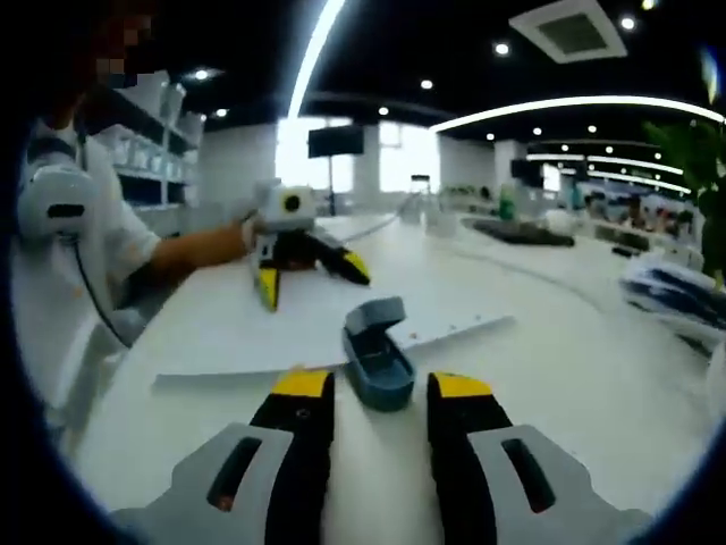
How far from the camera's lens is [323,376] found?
96mm

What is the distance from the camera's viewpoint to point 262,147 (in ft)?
11.907

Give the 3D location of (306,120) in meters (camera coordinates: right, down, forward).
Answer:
(-1.297, -2.705, 3.807)

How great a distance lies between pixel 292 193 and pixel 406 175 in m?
4.815

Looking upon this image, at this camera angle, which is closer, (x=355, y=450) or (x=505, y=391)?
(x=355, y=450)

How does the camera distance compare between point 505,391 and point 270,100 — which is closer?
point 505,391

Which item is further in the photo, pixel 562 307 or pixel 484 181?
pixel 484 181

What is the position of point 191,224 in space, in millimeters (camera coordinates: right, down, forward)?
(-2104, -469, 2125)

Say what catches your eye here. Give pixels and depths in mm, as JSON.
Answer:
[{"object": "blue-grey hole punch", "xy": [377, 354], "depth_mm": 130}, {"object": "white paper sheet", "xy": [244, 332], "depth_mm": 180}]

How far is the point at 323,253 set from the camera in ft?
1.008

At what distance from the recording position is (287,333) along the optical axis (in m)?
0.182

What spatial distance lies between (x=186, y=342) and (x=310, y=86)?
4213mm

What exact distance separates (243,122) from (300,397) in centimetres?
487.7

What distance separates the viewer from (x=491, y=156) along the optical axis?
5191 mm

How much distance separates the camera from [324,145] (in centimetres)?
211.5

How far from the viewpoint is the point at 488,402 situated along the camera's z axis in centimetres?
7.6

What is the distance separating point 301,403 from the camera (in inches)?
2.89

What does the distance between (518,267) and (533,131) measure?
5603 mm
